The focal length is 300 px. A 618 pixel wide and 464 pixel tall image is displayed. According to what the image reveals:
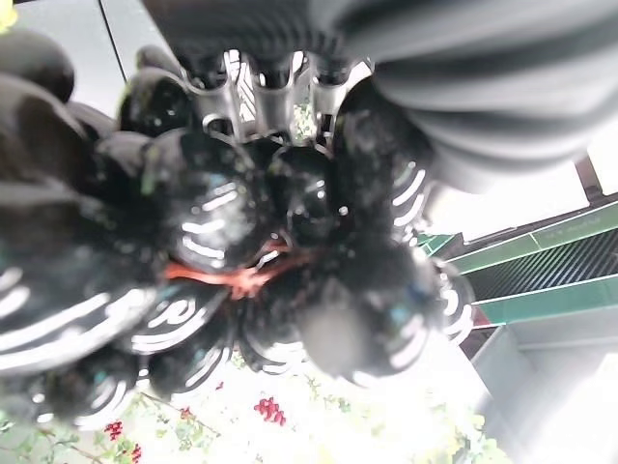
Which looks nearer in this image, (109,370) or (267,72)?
(109,370)

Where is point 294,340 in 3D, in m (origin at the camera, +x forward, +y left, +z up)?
(0.082, 0.006, -0.025)

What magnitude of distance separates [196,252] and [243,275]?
1.9 cm

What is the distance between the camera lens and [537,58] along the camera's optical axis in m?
0.04

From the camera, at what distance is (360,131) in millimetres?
72

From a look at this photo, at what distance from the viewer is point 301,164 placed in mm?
78

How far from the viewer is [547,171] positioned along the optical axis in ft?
0.20

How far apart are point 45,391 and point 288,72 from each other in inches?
4.46

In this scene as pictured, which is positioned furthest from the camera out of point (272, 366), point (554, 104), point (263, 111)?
point (263, 111)

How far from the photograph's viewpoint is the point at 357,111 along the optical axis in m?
0.07

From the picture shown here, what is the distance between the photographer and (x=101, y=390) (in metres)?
0.07

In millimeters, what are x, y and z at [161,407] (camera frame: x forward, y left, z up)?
(585, 293, -304)

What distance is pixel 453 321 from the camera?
8.6 centimetres

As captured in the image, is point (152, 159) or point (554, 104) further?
point (152, 159)

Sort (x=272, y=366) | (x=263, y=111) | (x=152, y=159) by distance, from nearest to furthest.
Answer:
1. (x=152, y=159)
2. (x=272, y=366)
3. (x=263, y=111)

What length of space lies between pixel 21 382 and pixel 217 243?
4.8 cm

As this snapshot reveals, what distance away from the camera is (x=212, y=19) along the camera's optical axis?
0.201ft

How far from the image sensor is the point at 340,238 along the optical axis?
8.0 centimetres

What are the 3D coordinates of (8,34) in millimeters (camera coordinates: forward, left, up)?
(64, 66, 46)

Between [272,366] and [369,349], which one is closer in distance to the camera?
[369,349]

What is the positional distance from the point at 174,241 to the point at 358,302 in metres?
0.04

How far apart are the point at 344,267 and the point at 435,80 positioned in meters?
0.04

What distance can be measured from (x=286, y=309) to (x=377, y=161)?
4.4 centimetres
